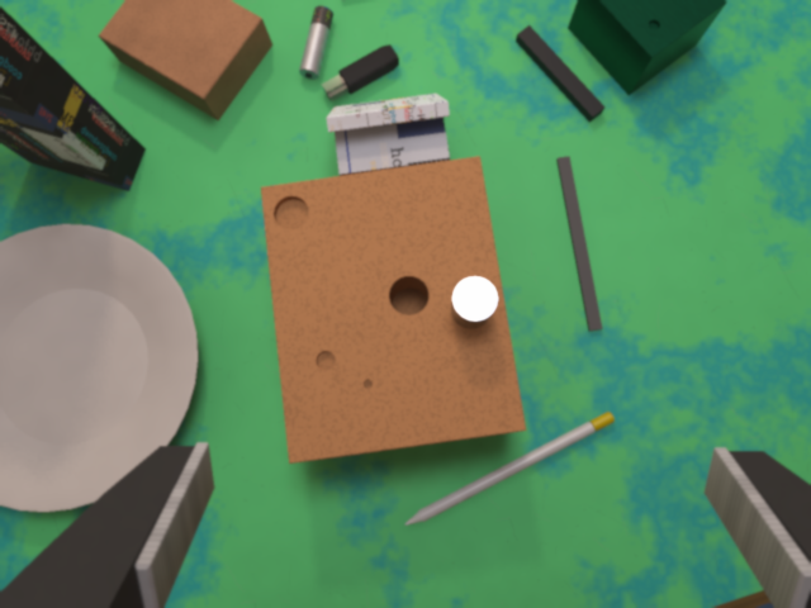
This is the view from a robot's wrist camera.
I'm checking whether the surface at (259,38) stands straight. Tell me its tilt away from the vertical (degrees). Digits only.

0

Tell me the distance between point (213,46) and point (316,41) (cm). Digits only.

7.0

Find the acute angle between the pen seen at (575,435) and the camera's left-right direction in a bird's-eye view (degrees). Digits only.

27

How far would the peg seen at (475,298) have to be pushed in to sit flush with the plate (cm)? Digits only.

3.1

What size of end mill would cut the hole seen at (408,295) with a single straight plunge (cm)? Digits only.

2.2

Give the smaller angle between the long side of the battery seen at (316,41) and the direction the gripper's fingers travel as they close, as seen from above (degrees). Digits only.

79

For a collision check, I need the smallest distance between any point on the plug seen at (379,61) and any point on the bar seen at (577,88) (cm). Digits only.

8.5

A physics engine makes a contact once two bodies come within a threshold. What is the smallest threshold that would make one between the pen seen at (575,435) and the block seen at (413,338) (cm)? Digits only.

1.8

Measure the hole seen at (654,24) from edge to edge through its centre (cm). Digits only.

0.7

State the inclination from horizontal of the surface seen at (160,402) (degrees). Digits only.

29

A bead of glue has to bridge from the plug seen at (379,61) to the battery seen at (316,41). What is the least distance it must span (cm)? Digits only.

0.8

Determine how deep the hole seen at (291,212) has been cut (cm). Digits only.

0.6

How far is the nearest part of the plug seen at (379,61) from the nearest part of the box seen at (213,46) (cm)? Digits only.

5.1

